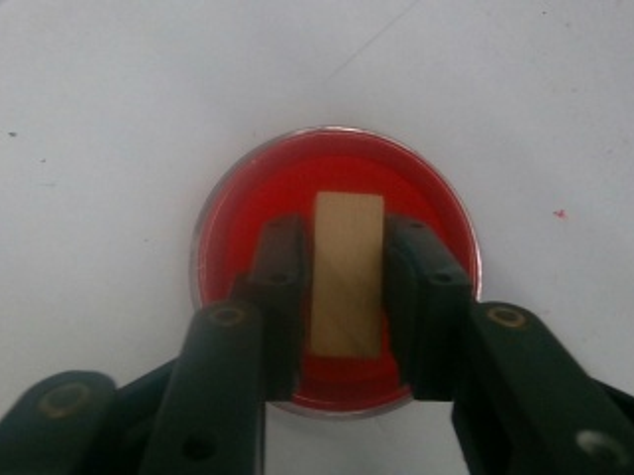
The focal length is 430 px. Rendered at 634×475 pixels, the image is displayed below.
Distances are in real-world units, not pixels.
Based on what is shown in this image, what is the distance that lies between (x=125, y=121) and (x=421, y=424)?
0.414 feet

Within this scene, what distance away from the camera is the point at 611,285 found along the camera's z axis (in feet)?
0.455

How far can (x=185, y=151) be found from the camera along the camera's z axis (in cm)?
13.0

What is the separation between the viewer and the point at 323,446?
0.395ft

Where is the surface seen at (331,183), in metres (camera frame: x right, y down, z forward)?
(0.004, -0.016, 0.123)

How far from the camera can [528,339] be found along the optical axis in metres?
0.066

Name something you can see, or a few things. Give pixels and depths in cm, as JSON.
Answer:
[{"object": "small wooden stamp block", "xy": [347, 270], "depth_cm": 9.6}]

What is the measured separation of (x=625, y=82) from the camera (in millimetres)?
152

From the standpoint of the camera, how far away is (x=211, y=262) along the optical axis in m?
0.112

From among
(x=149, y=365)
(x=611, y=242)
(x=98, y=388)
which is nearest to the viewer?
(x=98, y=388)

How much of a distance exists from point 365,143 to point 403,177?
0.015 metres

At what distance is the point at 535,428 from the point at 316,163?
88 mm

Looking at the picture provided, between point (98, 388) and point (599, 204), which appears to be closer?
point (98, 388)

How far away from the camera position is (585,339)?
135 millimetres

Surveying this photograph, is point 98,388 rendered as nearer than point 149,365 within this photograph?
Yes

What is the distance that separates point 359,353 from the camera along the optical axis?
9.4cm

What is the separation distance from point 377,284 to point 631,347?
9.7cm

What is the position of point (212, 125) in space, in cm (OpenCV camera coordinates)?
(-3.2, -3.5, 13.3)
